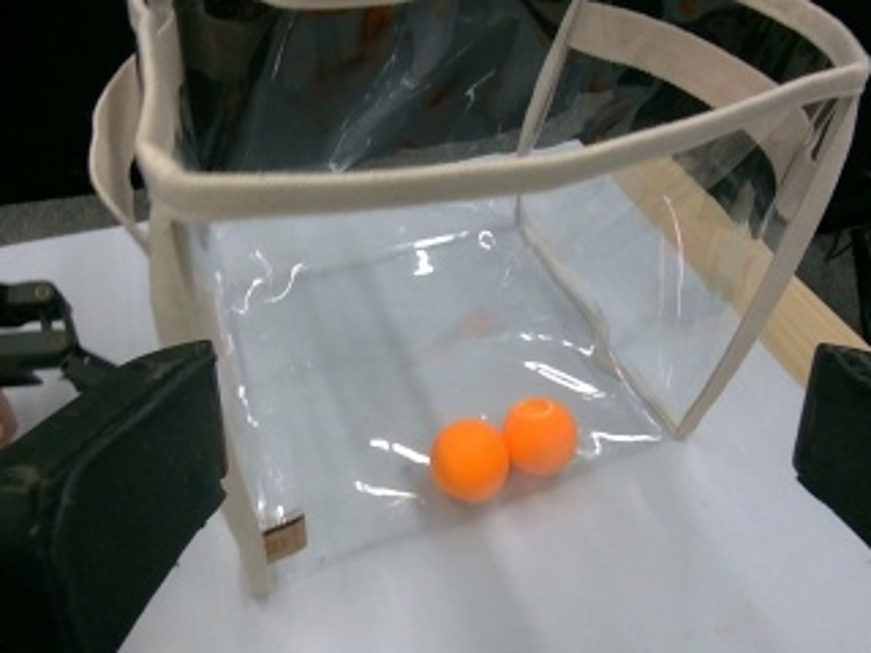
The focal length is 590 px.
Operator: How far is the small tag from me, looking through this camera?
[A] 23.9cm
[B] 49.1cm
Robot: A
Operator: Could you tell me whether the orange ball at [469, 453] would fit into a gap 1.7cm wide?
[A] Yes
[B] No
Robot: B
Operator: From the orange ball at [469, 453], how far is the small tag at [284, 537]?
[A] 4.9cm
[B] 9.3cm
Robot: B
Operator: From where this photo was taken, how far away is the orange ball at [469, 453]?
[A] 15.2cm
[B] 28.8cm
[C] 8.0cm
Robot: B
